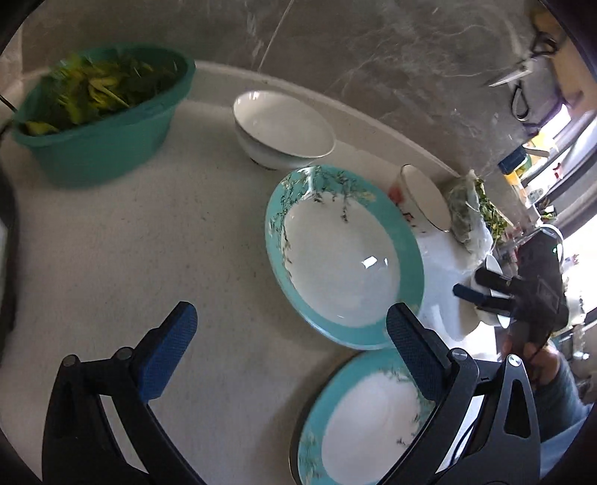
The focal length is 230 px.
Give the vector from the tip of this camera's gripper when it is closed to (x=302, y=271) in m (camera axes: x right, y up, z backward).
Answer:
(0.011, 0.010, -0.102)

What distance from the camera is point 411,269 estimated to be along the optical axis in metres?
0.281

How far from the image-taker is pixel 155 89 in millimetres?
188

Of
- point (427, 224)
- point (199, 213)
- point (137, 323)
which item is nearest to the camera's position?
point (137, 323)

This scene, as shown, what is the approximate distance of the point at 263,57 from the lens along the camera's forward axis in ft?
0.797

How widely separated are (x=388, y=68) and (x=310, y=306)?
13.86 inches

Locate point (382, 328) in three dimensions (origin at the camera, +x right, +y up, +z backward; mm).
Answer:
(99, -89, -230)

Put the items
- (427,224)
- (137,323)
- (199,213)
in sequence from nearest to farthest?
(137,323) < (199,213) < (427,224)

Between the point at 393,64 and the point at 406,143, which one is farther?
the point at 406,143

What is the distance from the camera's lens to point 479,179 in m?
0.423

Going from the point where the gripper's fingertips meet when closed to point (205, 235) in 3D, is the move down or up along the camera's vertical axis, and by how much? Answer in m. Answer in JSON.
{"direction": "up", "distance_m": 0.045}

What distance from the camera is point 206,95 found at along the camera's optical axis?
0.900 feet

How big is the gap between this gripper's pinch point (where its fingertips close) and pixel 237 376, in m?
0.091

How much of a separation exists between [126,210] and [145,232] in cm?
3.4

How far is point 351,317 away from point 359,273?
0.055m

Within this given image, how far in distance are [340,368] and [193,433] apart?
15.2 centimetres

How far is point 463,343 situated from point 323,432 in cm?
29.9

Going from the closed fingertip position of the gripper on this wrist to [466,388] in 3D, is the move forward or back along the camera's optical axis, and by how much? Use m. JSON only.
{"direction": "back", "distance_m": 0.084}

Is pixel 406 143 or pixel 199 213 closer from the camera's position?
pixel 199 213

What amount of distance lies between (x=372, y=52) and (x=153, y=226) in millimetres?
359

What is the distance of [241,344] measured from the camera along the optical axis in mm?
181

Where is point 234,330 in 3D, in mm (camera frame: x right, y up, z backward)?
(-47, -70, -185)

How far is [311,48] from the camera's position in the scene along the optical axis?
0.233 metres

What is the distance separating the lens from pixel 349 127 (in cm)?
34.7

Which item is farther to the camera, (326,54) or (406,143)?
(406,143)

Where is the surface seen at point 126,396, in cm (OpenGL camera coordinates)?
(-4.5, -4.1, -4.3)

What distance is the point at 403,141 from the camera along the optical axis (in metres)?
0.370
